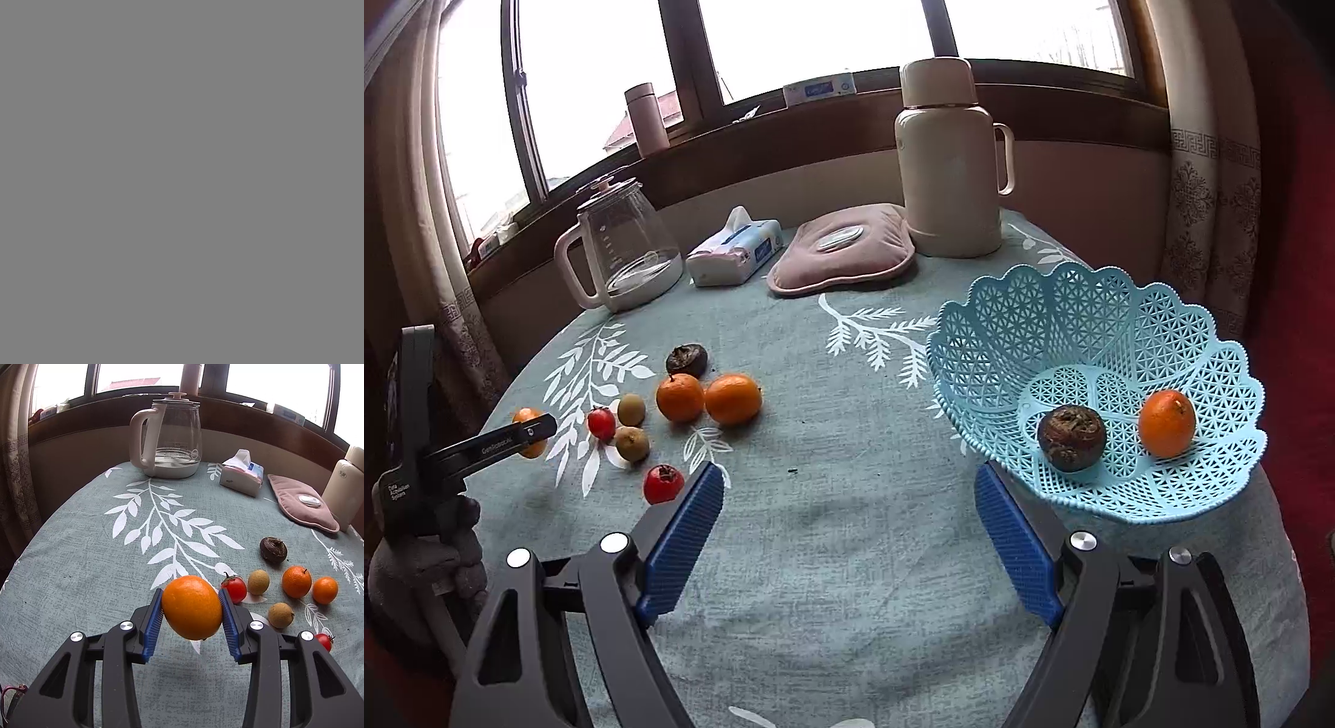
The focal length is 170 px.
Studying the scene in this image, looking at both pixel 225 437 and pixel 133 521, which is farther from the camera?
pixel 225 437

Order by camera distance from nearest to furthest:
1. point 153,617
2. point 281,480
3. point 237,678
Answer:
point 153,617 < point 237,678 < point 281,480

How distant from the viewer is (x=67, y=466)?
558 millimetres

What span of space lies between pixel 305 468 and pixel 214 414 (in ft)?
1.266

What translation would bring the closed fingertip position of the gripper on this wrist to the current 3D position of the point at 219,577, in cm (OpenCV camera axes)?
(3.5, -0.1, 6.0)

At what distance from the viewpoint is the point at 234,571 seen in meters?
0.198

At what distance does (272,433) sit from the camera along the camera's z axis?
1.405 feet

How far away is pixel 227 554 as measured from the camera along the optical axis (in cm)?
21.6

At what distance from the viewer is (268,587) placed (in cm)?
18.5

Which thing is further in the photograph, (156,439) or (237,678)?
(156,439)

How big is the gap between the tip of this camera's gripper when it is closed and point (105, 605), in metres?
0.086

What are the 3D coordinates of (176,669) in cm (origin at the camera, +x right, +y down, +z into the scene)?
(-0.6, 10.0, 11.4)

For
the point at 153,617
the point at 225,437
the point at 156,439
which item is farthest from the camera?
the point at 225,437

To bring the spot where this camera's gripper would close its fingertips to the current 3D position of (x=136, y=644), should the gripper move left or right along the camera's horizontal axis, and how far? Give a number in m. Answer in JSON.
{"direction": "left", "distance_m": 0.028}

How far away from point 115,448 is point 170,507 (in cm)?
44.2

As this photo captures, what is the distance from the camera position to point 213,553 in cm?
21.6

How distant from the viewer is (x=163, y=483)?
0.346 meters

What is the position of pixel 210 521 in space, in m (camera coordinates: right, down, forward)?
(0.044, -0.037, 0.260)

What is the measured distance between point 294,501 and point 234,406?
14.47 inches

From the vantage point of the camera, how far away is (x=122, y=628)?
2.83 inches

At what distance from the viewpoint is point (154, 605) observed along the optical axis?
0.318 feet

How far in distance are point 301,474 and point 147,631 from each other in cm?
70.5

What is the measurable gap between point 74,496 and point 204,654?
31.9 cm

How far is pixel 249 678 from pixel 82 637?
13.6 cm

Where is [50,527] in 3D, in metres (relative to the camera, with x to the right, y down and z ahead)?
(-0.203, -0.029, 0.208)

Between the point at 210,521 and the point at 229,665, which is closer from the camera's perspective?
the point at 229,665

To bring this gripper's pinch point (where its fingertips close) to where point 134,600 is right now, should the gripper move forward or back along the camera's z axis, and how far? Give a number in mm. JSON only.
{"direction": "forward", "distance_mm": 28}
